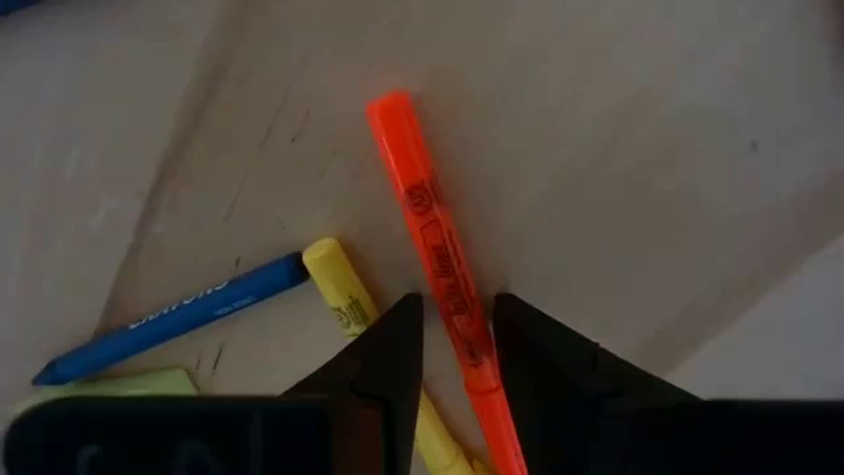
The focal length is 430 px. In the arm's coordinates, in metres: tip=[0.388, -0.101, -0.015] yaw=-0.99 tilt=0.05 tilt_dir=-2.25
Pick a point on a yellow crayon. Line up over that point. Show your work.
Yellow crayon: at (346, 293)
Spot straight below the gripper: (464, 315)
Gap right in the picture ≈ -0.028 m
Gap up in the picture ≈ 0.012 m
Picture right, in the arm's axes = (cos(yaw), sin(yaw)) = (cos(-0.99), sin(-0.99)) = (0.549, -0.836)
Picture up, in the arm's axes = (-sin(yaw), cos(yaw)) = (0.836, 0.549)
Move = gap right · picture right + gap up · picture up = -0.028 · (0.549, -0.836) + 0.012 · (0.836, 0.549) = (-0.005, 0.030) m
Target = tip + move = (0.388, -0.101) + (-0.005, 0.030) = (0.383, -0.071) m
Length of the move = √((-0.005)² + 0.030²) = 0.030 m
Lined up before the move (within 0.02 m)? 0.030 ≥ 0.02, so no
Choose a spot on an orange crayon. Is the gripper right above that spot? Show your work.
Orange crayon: at (442, 277)
Spot straight below the gripper: (464, 315)
Gap right in the picture ≈ -0.006 m
Gap up in the picture ≈ 0.016 m
Picture right, in the arm's axes = (cos(yaw), sin(yaw)) = (cos(-0.99), sin(-0.99)) = (0.549, -0.836)
Picture up, in the arm's axes = (-sin(yaw), cos(yaw)) = (0.836, 0.549)
Move = gap right · picture right + gap up · picture up = -0.006 · (0.549, -0.836) + 0.016 · (0.836, 0.549) = (0.010, 0.014) m
Target = tip + move = (0.388, -0.101) + (0.010, 0.014) = (0.398, -0.087) m
Length of the move = √(0.010² + 0.014²) = 0.017 m
Lined up (within 0.02 m)? 0.017 < 0.02, so yes
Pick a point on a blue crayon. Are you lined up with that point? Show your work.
Blue crayon: at (172, 317)
Spot straight below the gripper: (464, 315)
Gap right in the picture ≈ -0.070 m
Gap up in the picture ≈ 0.004 m
Picture right, in the arm's axes = (cos(yaw), sin(yaw)) = (cos(-0.99), sin(-0.99)) = (0.549, -0.836)
Picture up, in the arm's axes = (-sin(yaw), cos(yaw)) = (0.836, 0.549)
Move = gap right · picture right + gap up · picture up = -0.070 · (0.549, -0.836) + 0.004 · (0.836, 0.549) = (-0.035, 0.061) m
Target = tip + move = (0.388, -0.101) + (-0.035, 0.061) = (0.353, -0.040) m
Length of the move = √((-0.035)² + 0.061²) = 0.070 m
Lined up (within 0.02 m)? 0.070 ≥ 0.02, so no
